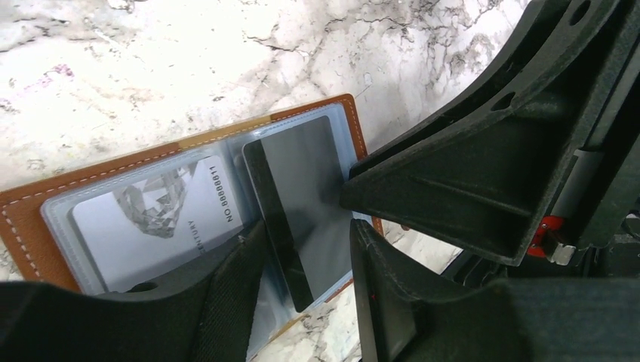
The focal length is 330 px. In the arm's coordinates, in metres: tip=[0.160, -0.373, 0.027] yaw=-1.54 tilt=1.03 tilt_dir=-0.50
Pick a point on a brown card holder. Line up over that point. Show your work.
Brown card holder: at (25, 234)
Spot straight below the gripper: (297, 223)
Offset right in the picture ≈ -0.096 m
Offset up in the picture ≈ 0.006 m, ignoring height (the point only appears below the landing spot because of the viewpoint)
Picture right, in the arm's axes = (cos(yaw), sin(yaw)) = (cos(-1.54), sin(-1.54)) = (0.031, -1.000)
Picture up, in the arm's axes = (-sin(yaw), cos(yaw)) = (1.000, 0.031)
Move = offset right × picture right + offset up × picture up = -0.096 × (0.031, -1.000) + 0.006 × (1.000, 0.031) = (0.003, 0.096) m
New position = tip + move = (0.160, -0.373) + (0.003, 0.096) = (0.163, -0.277) m
Length of the move = √(0.003² + 0.096²) = 0.096 m
Lined up already (within 0.02 m)? 0.096 ≥ 0.02, so no
